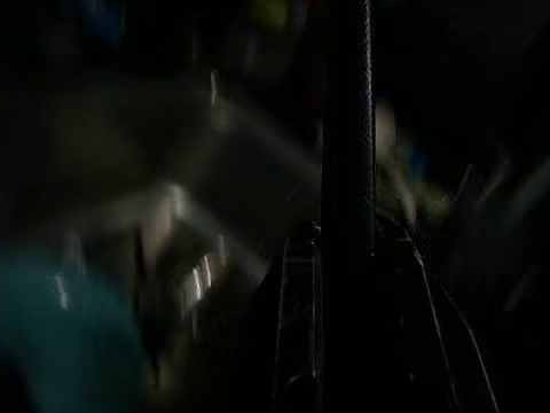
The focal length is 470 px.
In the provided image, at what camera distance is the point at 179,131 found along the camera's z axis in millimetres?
647

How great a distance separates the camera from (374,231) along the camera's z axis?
9.0 centimetres

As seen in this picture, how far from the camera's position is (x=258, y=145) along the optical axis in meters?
0.687

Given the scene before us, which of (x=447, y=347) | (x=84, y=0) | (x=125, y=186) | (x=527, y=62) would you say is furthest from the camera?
(x=527, y=62)

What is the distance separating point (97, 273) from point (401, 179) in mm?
495

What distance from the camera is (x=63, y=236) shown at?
56.5 cm

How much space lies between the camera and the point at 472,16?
85.4cm

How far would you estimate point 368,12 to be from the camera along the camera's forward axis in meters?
0.102

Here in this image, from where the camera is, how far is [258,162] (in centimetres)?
69.2

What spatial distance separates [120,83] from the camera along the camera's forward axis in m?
0.528

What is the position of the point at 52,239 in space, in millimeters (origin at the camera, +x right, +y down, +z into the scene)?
(-256, 37, 552)

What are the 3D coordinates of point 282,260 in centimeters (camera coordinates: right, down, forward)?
(0.2, 1.0, 8.4)

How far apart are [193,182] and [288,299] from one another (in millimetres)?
652

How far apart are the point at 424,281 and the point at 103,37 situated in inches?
21.43

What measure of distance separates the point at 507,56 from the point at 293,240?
0.907m

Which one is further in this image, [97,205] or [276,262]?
[97,205]

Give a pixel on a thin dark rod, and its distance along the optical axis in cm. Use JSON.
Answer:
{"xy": [347, 79], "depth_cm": 9.7}

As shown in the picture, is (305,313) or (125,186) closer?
(305,313)
